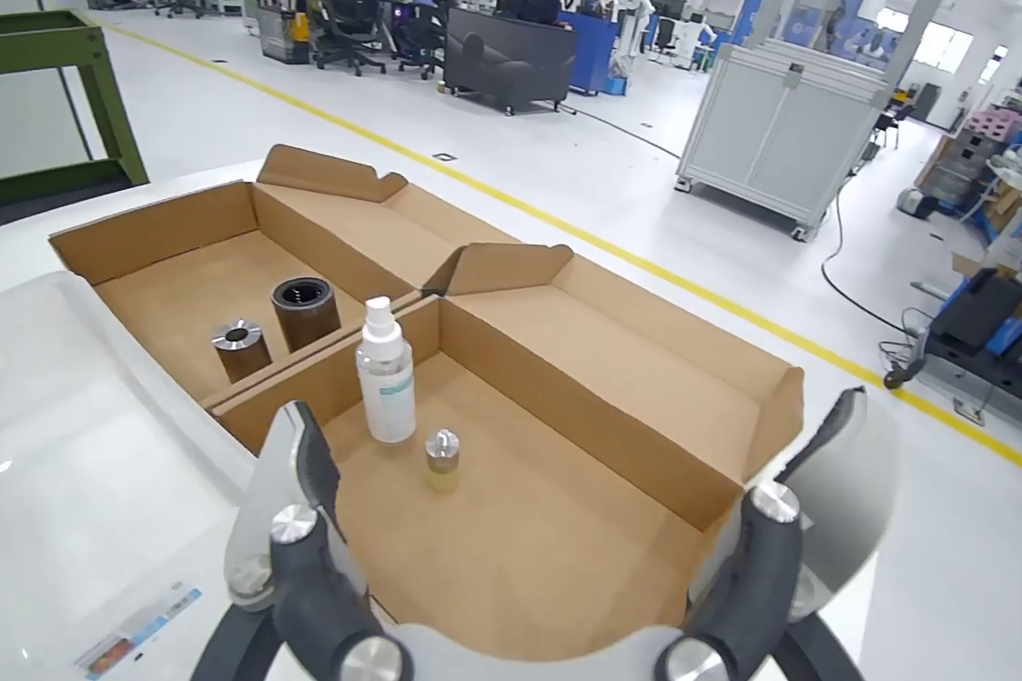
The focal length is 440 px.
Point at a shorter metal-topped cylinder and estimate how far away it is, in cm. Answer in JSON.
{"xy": [238, 350], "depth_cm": 35.8}
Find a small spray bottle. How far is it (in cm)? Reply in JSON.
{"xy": [387, 385], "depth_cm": 32.2}
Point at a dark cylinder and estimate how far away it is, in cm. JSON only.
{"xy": [305, 311], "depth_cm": 37.7}
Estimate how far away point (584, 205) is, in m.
2.165
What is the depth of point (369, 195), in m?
0.661
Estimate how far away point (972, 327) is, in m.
1.438
